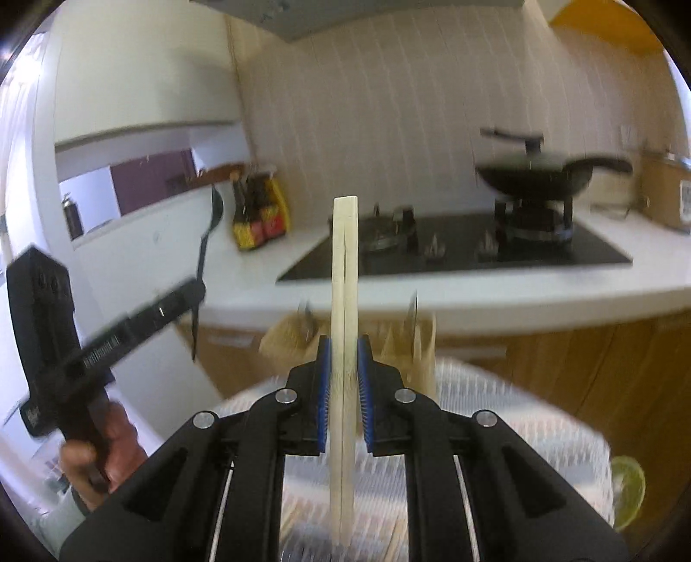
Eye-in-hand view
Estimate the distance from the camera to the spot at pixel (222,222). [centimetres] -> Depth: 80.6 cm.
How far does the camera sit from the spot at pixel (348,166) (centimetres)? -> 86.2 cm from the camera.
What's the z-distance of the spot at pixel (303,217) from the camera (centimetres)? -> Looks like 100.7 cm.
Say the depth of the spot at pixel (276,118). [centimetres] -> About 84.9 cm.
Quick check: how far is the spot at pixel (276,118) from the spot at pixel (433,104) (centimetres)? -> Somewhere around 57.2 cm.
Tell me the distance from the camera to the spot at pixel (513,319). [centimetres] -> 30.5 cm or so.
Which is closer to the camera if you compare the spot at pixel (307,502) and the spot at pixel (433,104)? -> The spot at pixel (307,502) is in front.
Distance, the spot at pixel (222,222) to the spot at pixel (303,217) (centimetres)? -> ~32.4 cm
